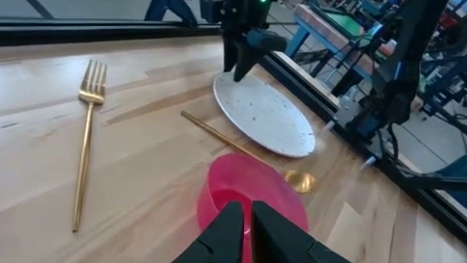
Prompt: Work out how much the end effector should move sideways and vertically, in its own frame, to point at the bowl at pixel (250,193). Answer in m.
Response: It's 0.02 m to the right and 0.11 m down in the gripper's frame.

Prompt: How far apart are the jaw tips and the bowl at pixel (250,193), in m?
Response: I estimate 0.27 m.

